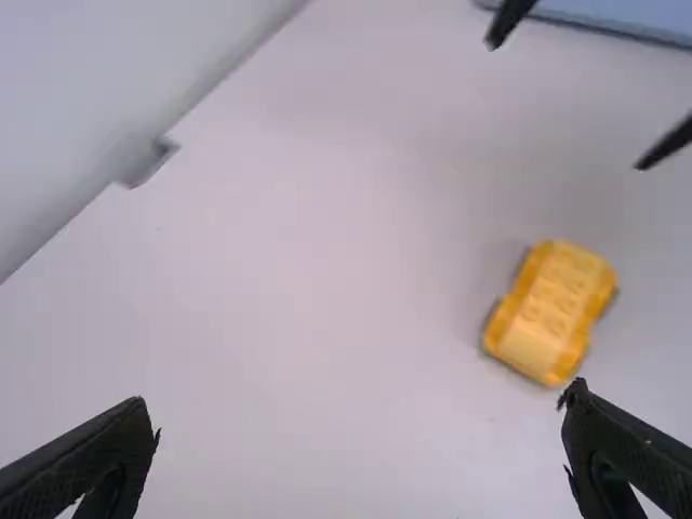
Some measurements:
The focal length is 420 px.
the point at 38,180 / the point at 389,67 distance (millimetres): 358
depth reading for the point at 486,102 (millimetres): 411
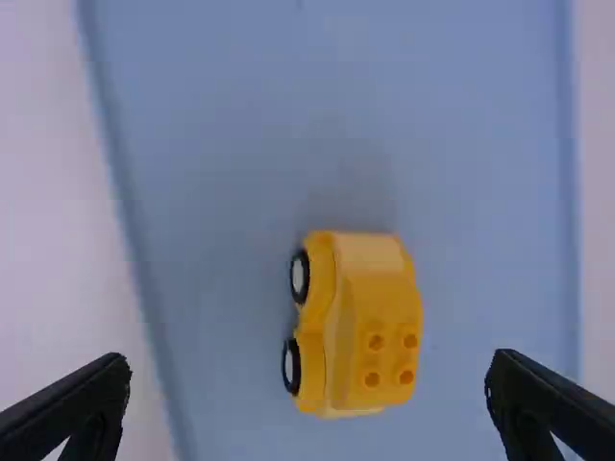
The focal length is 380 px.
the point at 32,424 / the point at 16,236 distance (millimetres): 144
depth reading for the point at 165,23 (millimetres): 178
